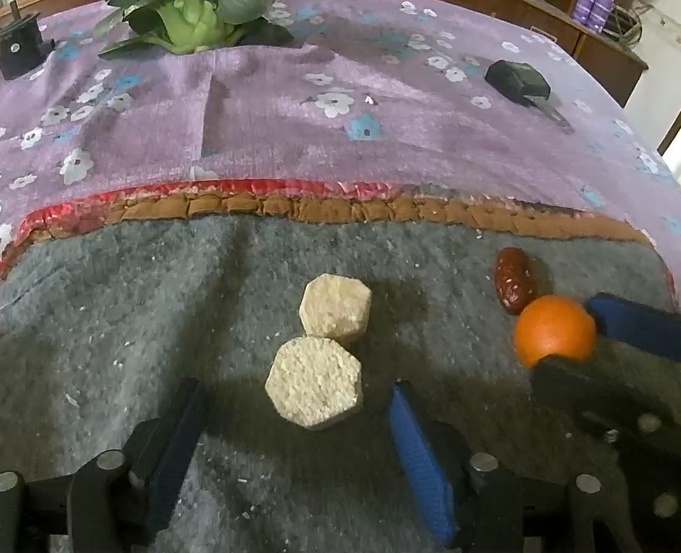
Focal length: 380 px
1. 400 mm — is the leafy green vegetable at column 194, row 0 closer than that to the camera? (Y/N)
Y
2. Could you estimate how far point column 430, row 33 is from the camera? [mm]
Around 356 mm
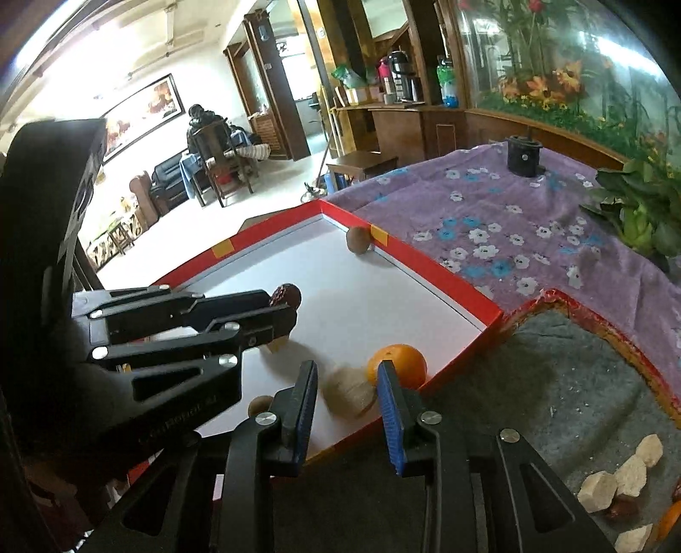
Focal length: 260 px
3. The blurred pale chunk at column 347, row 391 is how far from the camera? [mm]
Around 134 mm
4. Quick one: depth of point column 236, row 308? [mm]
Around 145 mm
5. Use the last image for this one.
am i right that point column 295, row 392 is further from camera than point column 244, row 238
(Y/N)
N
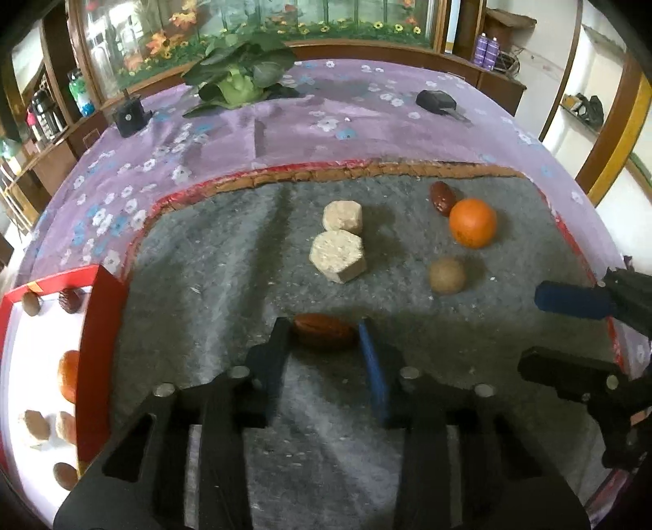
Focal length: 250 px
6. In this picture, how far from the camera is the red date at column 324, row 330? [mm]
Around 113 mm
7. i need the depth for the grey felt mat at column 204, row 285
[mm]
Around 138 mm
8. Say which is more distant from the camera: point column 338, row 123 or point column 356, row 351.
Point column 338, row 123
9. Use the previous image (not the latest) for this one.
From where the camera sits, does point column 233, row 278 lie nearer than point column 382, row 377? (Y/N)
N
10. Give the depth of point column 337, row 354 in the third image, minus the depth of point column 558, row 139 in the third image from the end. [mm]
-140 mm
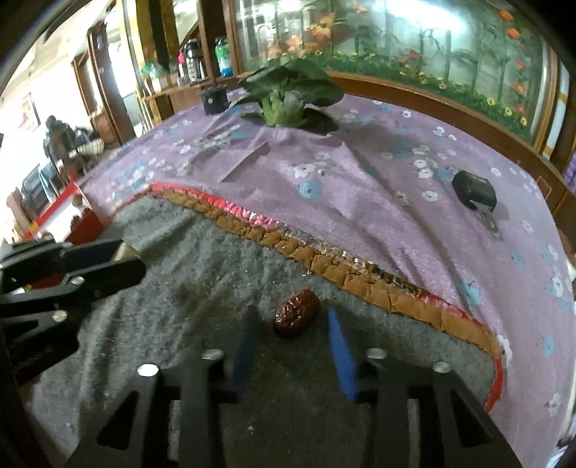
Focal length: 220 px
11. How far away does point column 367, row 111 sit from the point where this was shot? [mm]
Around 349 mm
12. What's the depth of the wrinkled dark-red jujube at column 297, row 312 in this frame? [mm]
Around 114 mm
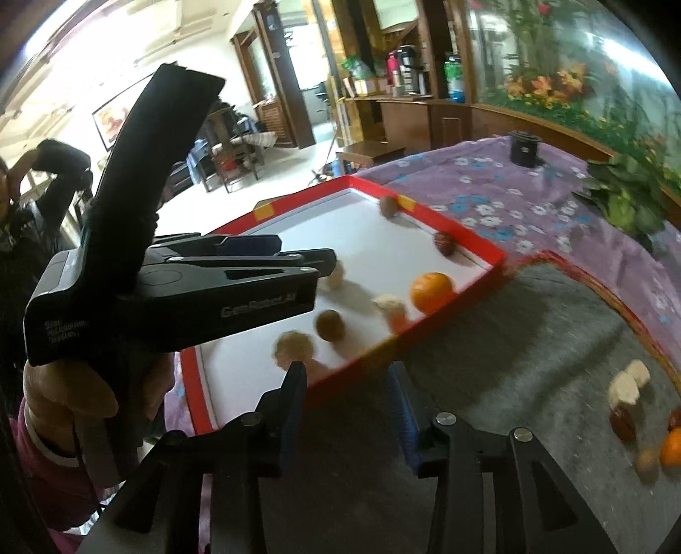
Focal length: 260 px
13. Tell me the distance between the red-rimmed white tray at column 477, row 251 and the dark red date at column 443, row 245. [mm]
Around 32 mm
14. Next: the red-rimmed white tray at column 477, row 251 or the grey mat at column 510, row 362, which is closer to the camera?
The grey mat
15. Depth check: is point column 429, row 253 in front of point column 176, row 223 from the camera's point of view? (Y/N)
Y
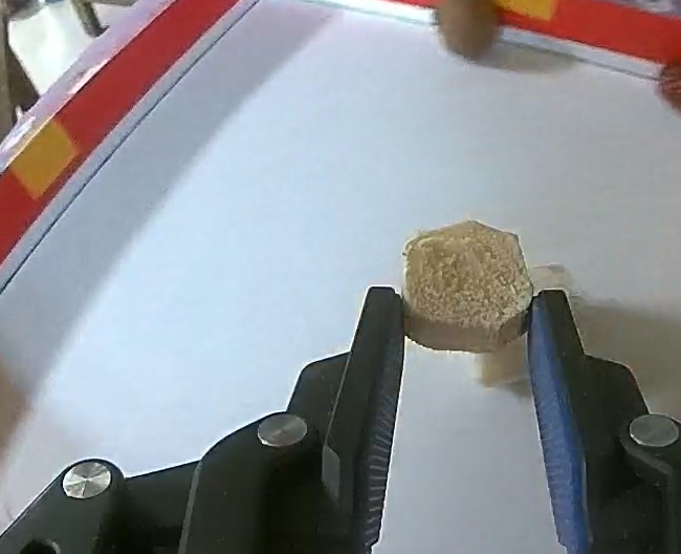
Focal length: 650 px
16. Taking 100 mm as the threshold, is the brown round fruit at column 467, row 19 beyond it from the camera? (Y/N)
Y
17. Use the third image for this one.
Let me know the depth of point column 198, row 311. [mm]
Around 130 mm
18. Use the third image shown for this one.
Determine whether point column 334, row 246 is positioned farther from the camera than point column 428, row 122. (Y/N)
N
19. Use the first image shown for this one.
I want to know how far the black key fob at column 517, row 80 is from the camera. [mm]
Around 270 mm
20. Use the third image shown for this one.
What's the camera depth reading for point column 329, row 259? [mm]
Around 132 mm
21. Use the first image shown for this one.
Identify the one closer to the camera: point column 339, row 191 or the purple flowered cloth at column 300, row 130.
Point column 339, row 191
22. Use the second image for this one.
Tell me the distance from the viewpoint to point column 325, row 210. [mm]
Around 308 mm
